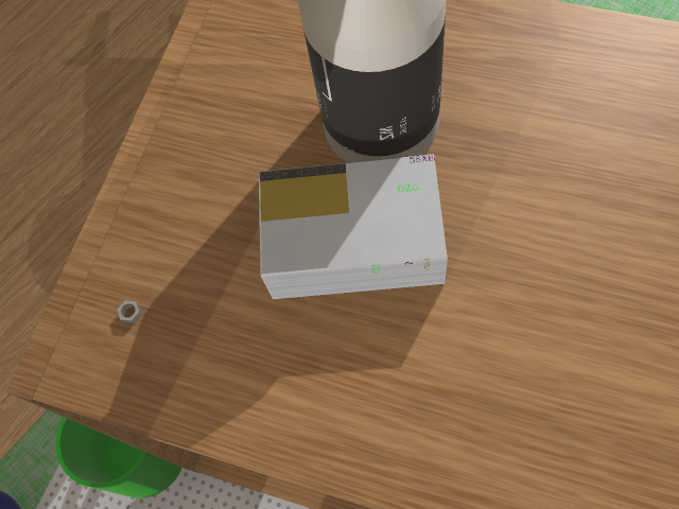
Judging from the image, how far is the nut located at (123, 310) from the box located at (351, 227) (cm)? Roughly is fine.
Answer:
12 cm
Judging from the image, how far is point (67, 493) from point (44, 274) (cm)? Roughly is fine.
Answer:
99 cm
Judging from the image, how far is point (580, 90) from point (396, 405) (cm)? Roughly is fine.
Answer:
19 cm
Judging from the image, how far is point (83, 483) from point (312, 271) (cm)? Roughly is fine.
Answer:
31 cm
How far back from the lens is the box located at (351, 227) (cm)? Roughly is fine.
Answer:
33 cm
